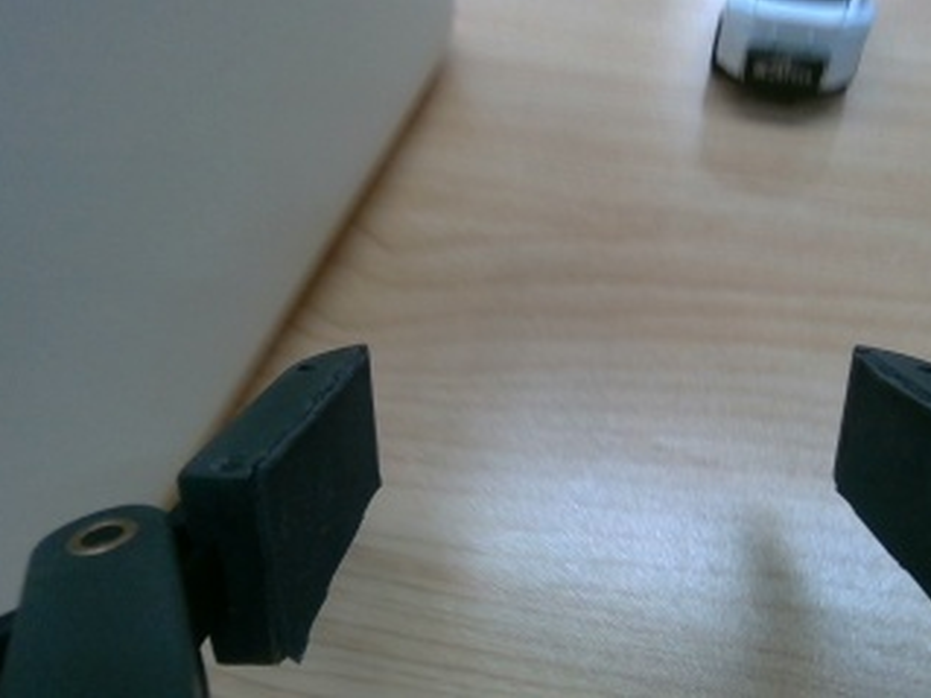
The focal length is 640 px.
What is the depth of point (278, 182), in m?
0.133
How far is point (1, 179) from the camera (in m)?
0.082
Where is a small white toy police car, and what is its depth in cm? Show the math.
Position in the image: (789, 39)
Edge pixels: (716, 45), (862, 45)
Span in the image = 862 - 716 = 146 px
Real span ≈ 3.8 cm
Depth = focal length · real span / span in the image = 640 · 3.8 / 146 = 16.7 cm
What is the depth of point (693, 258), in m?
0.157
